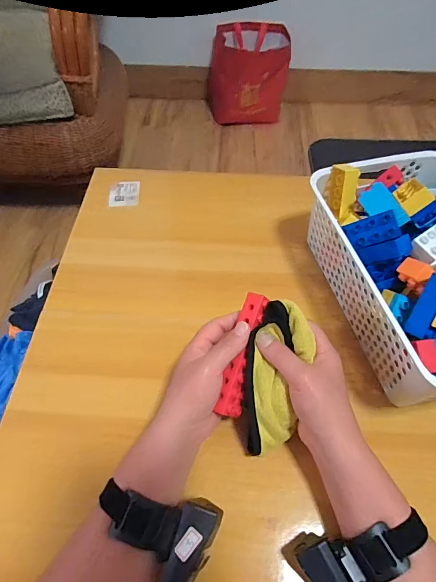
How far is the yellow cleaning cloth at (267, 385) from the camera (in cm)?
37.6
